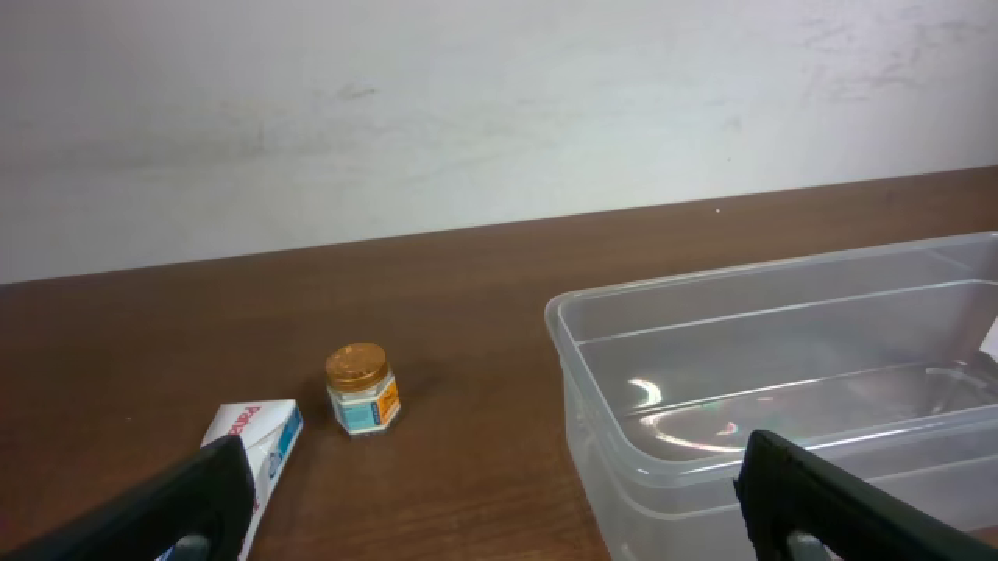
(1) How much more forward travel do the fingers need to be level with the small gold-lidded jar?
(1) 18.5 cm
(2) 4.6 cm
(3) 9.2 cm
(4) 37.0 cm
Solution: 1
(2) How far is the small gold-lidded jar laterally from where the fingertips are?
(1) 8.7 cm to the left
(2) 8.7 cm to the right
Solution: 1
